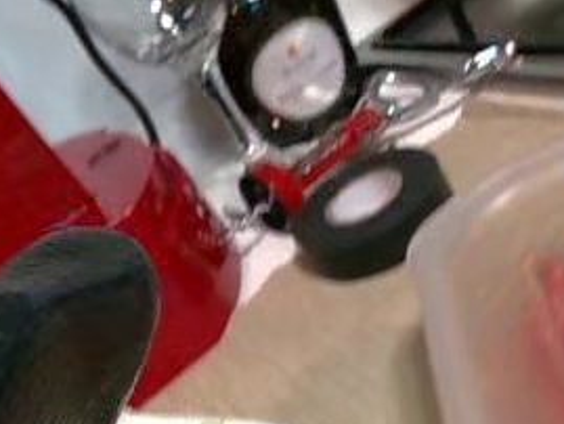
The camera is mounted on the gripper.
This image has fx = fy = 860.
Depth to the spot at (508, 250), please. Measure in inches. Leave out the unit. 8.7
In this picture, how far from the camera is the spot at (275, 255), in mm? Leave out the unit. 407
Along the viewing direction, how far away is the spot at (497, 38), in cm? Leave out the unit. 44.8
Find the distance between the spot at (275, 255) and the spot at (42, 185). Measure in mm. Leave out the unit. 111
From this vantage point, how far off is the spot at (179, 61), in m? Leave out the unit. 0.434
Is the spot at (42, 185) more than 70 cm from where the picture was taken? no
